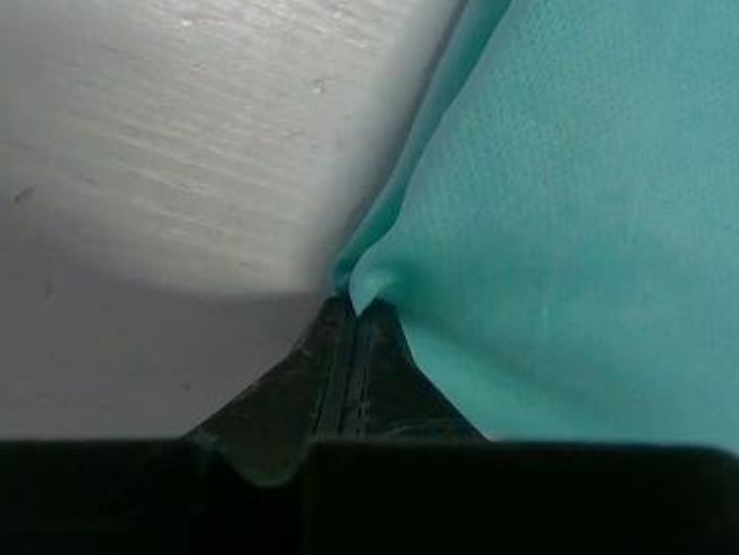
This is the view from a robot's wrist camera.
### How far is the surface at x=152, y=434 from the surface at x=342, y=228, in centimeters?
I get 5.5 centimeters.

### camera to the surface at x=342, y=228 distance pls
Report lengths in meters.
The surface at x=342, y=228 sits about 0.147 meters away.

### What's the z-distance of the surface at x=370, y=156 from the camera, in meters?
Depth: 0.144 meters.

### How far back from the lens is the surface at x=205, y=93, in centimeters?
12.8 centimeters or so.

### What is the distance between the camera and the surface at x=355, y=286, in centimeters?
Approximately 14.4 centimeters.

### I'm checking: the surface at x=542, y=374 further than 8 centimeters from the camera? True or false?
true

